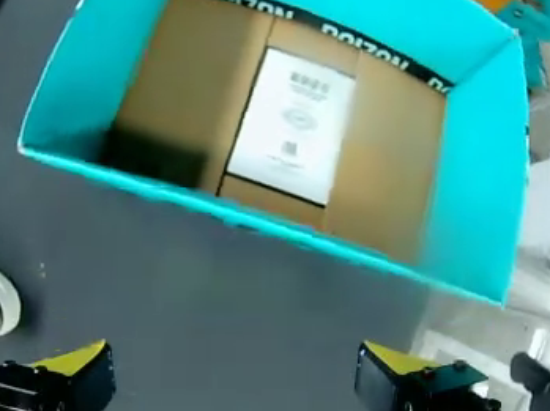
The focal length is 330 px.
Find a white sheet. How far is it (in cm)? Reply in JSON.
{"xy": [290, 120], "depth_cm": 35.3}
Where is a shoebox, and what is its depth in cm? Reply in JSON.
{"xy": [473, 207], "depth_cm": 28.1}
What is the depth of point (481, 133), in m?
0.282
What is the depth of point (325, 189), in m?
0.355
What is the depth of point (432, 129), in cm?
35.9
